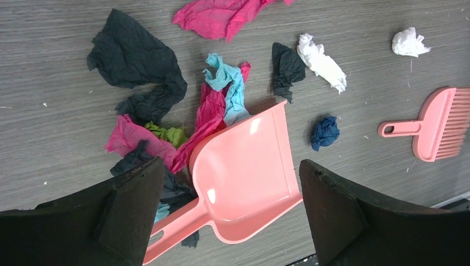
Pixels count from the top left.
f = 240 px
To help someone find the dustpan at 240,160, should I tell them to look left of the white scrap at 322,65 in the image? -> Yes.
Which is nearer to bumping into the bottom border of the picture: the white scrap at 322,65 or the dustpan at 240,160? -> The dustpan.
To start with the rightmost of the two items in the image, which should the arm pick up, the white scrap at 322,65 or the dustpan at 240,160? -> The white scrap.
